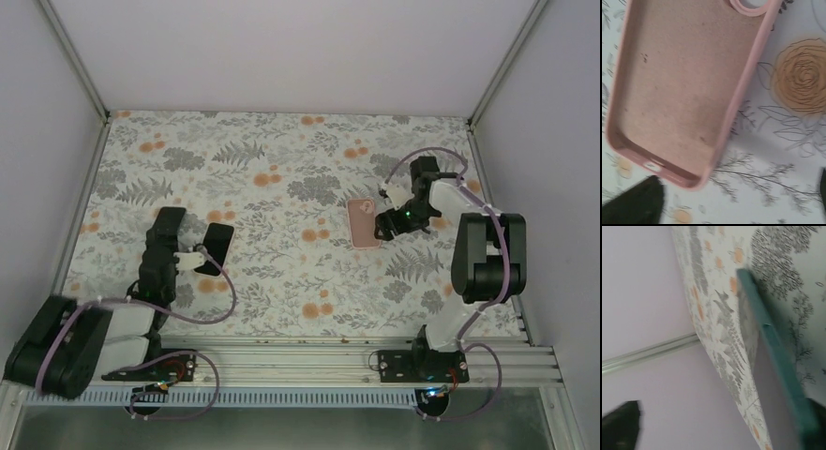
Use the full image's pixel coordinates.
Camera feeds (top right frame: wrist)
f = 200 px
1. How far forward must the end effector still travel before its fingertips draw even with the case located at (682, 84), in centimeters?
Estimated 4.5 cm.
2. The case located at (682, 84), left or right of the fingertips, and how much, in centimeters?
It comes to 3.9 cm to the left.
